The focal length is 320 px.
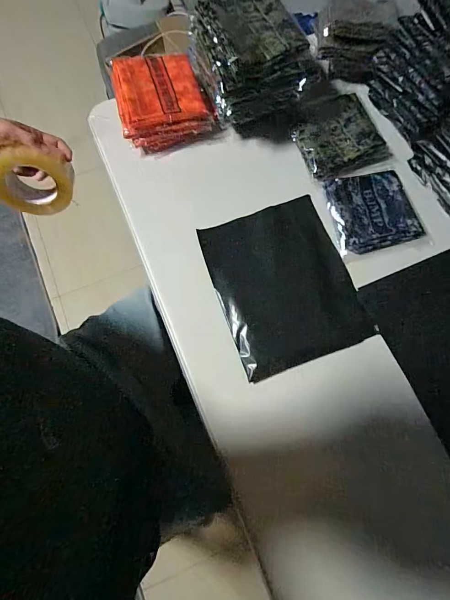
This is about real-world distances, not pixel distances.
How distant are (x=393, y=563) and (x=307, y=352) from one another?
0.26 meters

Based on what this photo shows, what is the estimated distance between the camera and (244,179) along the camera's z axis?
2.078 feet

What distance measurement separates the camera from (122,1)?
3.891ft

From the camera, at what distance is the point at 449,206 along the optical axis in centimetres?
49.6

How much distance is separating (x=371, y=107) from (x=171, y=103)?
34.3cm

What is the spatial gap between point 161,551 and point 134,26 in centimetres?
183.4

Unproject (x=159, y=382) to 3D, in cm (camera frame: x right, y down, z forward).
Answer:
(-11.7, 14.6, 57.6)

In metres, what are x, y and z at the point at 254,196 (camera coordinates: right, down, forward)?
(0.059, -0.209, 0.655)

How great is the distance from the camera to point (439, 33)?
1.385 ft

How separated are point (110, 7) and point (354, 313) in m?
1.50

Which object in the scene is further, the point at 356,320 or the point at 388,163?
the point at 388,163

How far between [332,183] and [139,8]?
1192 millimetres

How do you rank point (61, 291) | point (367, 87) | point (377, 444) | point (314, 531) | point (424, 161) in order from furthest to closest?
point (61, 291) > point (367, 87) > point (424, 161) > point (377, 444) > point (314, 531)

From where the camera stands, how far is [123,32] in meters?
1.26

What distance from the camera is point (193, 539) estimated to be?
1008 mm

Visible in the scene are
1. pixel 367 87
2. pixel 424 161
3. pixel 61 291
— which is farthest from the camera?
pixel 61 291

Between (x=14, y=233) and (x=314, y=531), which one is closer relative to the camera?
(x=314, y=531)

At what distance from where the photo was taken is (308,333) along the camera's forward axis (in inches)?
18.10

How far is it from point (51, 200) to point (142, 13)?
1.03m

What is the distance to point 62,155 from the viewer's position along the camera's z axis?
56.4 cm

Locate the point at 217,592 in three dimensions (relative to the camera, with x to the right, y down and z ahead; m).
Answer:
(-0.022, 0.904, 0.999)

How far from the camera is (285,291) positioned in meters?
0.48

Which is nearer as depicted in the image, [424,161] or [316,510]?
[316,510]
